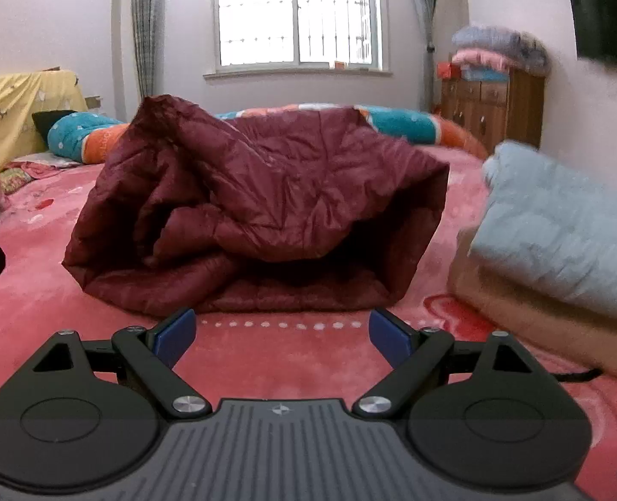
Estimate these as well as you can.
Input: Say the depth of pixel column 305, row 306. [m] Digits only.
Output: 0.284
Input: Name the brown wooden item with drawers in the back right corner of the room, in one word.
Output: Cabinet
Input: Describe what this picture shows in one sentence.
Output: A black gripper with blue-tipped fingers faces a rumpled, puffy maroon item on a bed with a pinkish-red cover, with other folded bedding around it.
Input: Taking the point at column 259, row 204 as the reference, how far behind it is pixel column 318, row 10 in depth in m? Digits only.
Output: 2.073
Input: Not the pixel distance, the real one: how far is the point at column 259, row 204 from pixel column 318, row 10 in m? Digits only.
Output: 3.016
